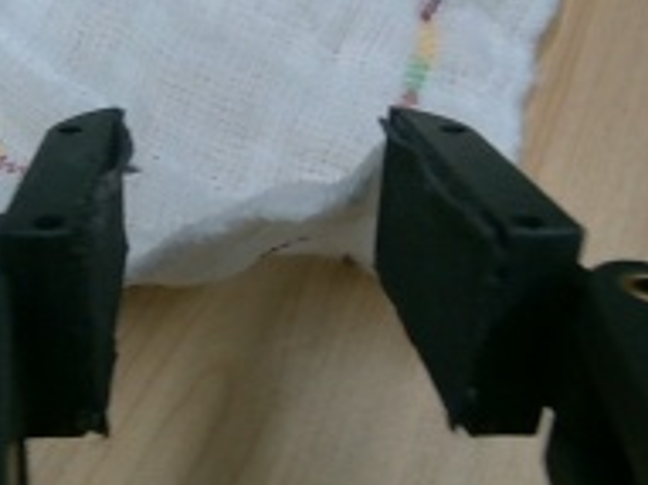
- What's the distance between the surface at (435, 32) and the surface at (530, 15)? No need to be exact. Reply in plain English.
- Straight-line distance, the surface at (435, 32) to the surface at (530, 15): 27 millimeters.
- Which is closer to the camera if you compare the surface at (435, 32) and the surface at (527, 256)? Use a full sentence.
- Between the surface at (435, 32) and the surface at (527, 256), the lens is nearest to the surface at (527, 256).
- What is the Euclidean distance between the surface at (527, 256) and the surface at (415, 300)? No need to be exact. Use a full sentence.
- Going straight from the surface at (527, 256) to the surface at (415, 300) covers 25 millimeters.
